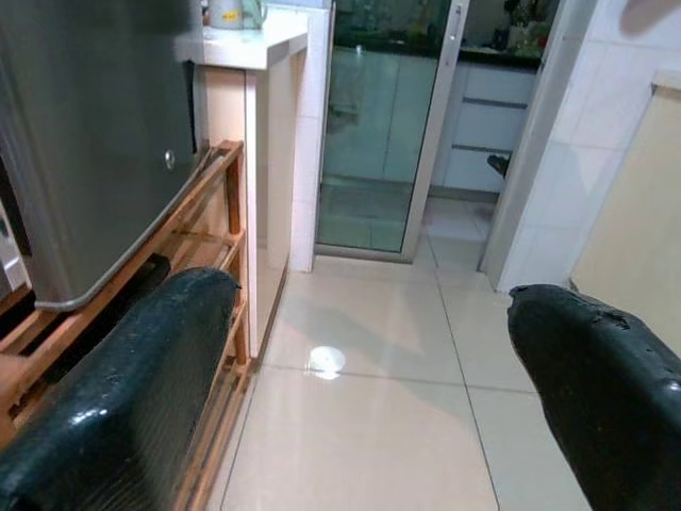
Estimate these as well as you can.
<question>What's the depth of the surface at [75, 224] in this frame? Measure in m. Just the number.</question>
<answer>0.333</answer>
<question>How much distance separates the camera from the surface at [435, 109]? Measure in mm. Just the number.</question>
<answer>1319</answer>
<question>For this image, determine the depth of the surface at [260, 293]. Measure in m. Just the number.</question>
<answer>0.970</answer>
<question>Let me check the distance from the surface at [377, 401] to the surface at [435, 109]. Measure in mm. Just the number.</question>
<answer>869</answer>
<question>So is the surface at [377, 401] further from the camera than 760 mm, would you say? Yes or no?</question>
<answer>Yes</answer>
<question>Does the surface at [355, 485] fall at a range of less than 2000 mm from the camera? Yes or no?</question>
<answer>Yes</answer>
